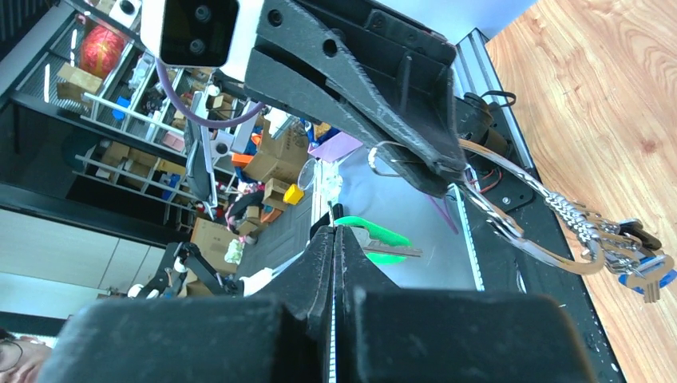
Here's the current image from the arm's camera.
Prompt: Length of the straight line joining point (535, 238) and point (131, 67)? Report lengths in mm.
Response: Roughly 4592mm.

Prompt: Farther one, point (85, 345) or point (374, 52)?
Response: Point (374, 52).

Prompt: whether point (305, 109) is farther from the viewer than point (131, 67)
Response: No.

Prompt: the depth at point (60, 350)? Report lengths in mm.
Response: Roughly 32mm.

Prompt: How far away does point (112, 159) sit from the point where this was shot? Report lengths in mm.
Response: Roughly 4085mm.

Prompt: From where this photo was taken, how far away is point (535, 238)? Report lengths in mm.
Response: Roughly 447mm.

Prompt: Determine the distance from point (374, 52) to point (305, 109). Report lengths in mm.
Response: Roughly 45mm.

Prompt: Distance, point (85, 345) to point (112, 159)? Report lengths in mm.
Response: Roughly 4862mm.

